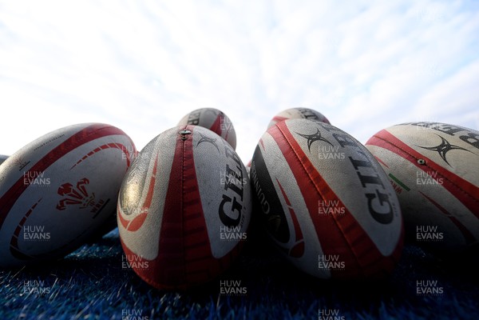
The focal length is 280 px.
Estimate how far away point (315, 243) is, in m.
0.39
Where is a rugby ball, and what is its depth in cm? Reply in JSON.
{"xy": [184, 208], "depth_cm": 38.4}
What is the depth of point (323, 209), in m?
0.39
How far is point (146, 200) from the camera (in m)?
0.40
